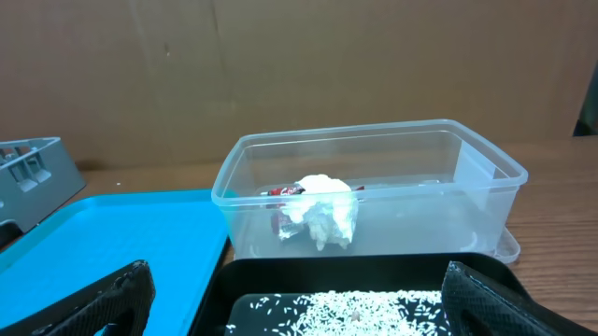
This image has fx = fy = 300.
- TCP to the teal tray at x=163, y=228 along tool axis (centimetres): 29.3
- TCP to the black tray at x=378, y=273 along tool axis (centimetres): 15.7
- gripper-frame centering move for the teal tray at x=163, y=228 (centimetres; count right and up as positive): -19.8, -19.5
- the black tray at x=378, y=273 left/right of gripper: right
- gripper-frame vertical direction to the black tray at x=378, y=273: down
